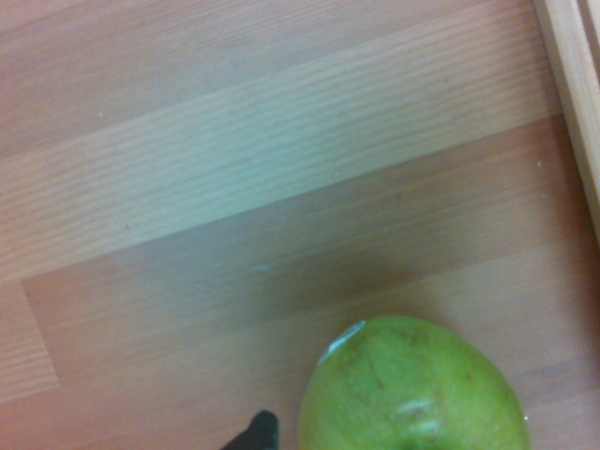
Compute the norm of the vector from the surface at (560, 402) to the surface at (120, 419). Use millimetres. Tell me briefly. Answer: distance from the surface at (560, 402) to the surface at (120, 419) is roughly 147 mm
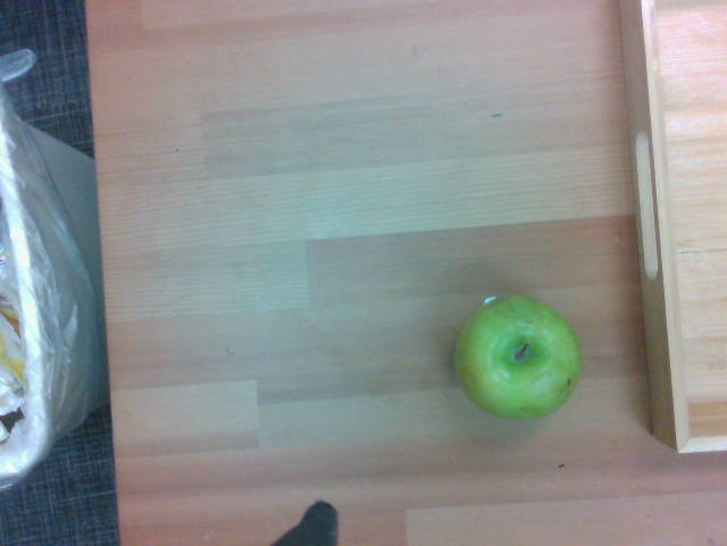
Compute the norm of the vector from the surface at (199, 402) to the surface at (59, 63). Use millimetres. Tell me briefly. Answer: distance from the surface at (199, 402) to the surface at (59, 63) is roughly 896 mm
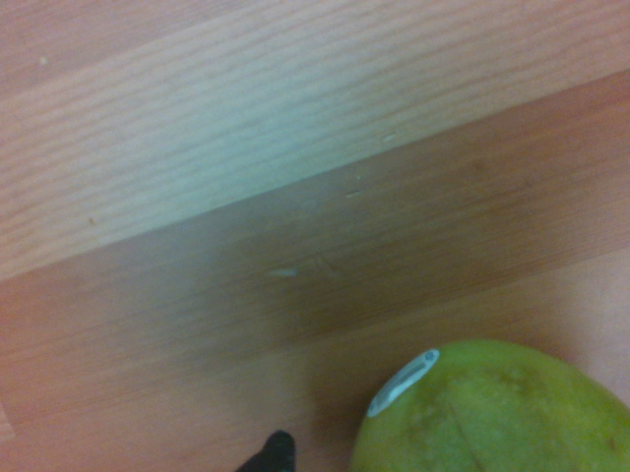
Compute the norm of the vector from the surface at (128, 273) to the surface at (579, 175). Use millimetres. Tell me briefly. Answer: distance from the surface at (128, 273) to the surface at (579, 175) is roughly 100 mm
